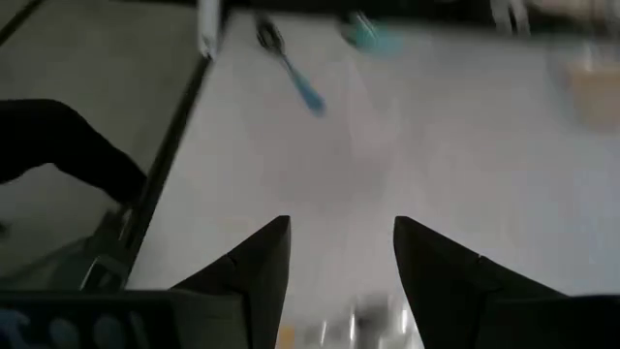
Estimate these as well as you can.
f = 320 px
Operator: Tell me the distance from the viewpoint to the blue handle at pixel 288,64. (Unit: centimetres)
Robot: Roughly 41.8 cm
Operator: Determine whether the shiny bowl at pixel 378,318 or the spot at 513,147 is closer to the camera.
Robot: The shiny bowl at pixel 378,318
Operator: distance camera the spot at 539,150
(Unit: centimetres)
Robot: Roughly 35.8 cm
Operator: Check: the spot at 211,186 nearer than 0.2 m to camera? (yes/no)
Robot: No
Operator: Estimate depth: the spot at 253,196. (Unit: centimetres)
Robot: Roughly 31.2 cm
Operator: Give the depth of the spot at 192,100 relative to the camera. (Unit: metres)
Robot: Roughly 0.378 m
